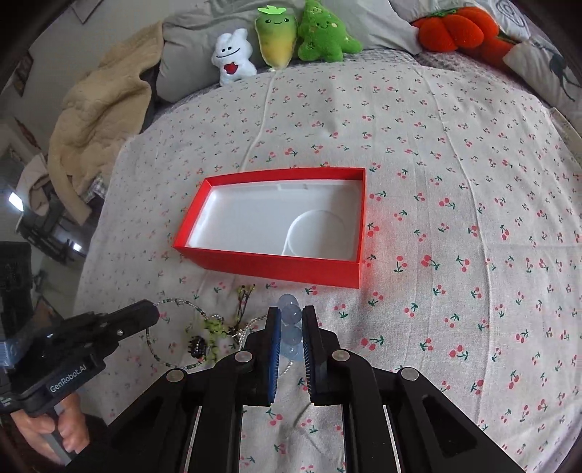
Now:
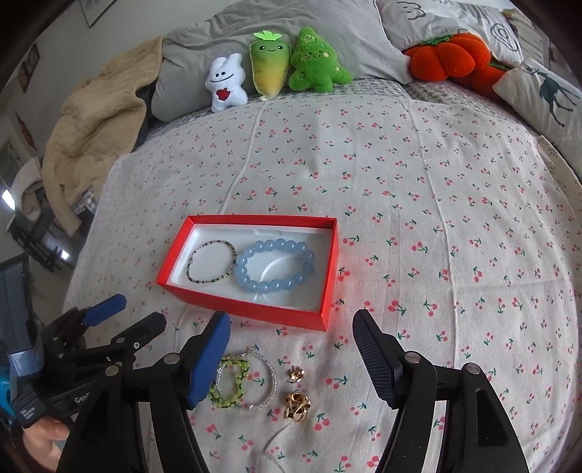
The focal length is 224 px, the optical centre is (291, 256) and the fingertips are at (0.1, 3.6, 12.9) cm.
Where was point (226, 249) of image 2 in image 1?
[247, 207]
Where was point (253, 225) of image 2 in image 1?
[275, 181]
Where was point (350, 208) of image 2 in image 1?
[374, 165]
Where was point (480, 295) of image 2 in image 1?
[509, 253]
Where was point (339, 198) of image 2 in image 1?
[362, 155]
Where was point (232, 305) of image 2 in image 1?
[258, 264]
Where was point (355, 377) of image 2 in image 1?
[392, 337]
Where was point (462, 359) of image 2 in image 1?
[496, 318]
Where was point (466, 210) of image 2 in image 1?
[488, 171]
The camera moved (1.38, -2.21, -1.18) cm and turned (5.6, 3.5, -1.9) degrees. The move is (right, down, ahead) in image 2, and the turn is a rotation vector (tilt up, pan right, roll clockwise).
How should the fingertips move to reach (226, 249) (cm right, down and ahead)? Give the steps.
Same point in image 1: (247, 207)
Lens distortion: small
Without the rotation = (247, 207) rotated by (-5.6, -3.5, 1.9) degrees = (235, 227)
Shift in y = 227 - 249 = -22 px
Pixels from centre = 227 - 256 = -29 px
Depth = (focal length * move down - pixels from centre * move ahead) / shift = (224 * (-2.21) - (-29) * (-1.18)) / (-22) = (-495.04 - 34.22) / (-22) = -529.26 / (-22) = 24.1 cm
Right of the camera ~ -7.3 cm
Down from the camera ~ -0.7 cm
From the fingertips = (right, down, depth) - fingertips = (-7.3, -0.7, 24.1) - (0.1, 3.6, 12.9) = (-7.4, -4.3, 11.2) cm
Between the fingers? no
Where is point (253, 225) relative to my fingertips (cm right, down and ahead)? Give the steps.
Same point in image 1: (275, 181)
Lens distortion: too large to triangulate
Depth by eye ~ 23.5 cm
Right of the camera = (x - centre x) * depth / focal length = (253 - 291) * 23.5 / 224 = -4.0 cm
Down from the camera = (y - centre y) * depth / focal length = (225 - 256) * 23.5 / 224 = -3.3 cm
From the fingertips = (right, down, depth) - fingertips = (-4.0, -3.3, 23.5) - (0.1, 3.6, 12.9) = (-4.1, -6.9, 10.6) cm
Between the fingers? no
